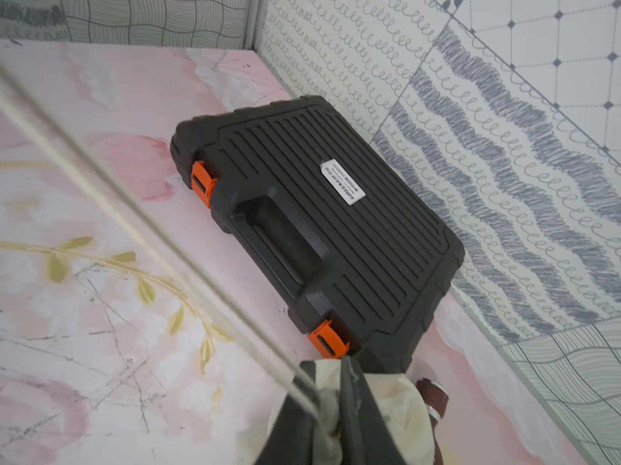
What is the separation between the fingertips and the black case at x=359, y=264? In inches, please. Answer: 8.4 in
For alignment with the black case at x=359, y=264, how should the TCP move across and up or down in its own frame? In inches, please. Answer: 1.4 in to the right, 3.3 in down
